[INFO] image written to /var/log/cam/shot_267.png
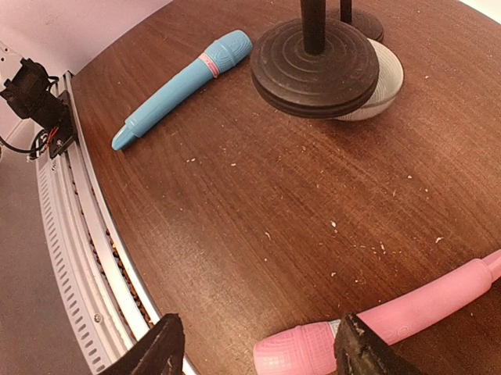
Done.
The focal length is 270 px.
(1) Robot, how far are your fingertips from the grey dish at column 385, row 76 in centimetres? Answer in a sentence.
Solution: I'd put it at 23.8 cm.
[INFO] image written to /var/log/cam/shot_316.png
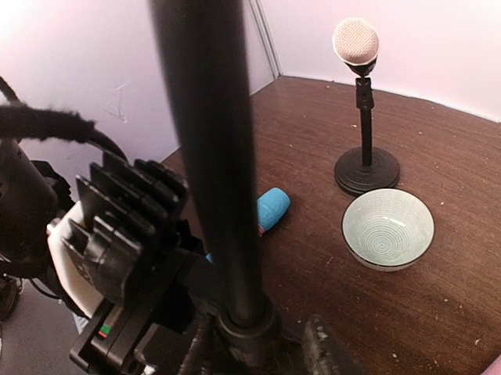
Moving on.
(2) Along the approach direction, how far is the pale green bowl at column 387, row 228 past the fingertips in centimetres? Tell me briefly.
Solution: 19.8 cm more.
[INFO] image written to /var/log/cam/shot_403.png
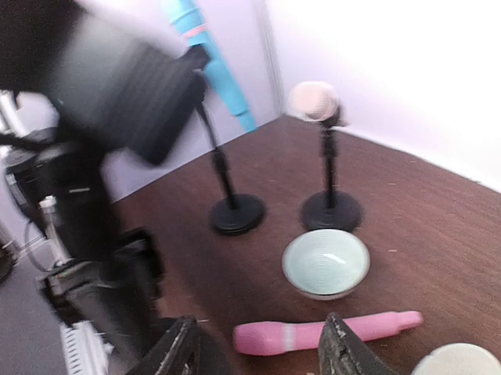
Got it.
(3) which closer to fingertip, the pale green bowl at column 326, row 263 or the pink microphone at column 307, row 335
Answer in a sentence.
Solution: The pink microphone is nearest.
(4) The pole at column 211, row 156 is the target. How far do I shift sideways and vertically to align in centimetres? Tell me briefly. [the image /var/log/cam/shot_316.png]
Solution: Roughly 0.8 cm left and 7.5 cm up.
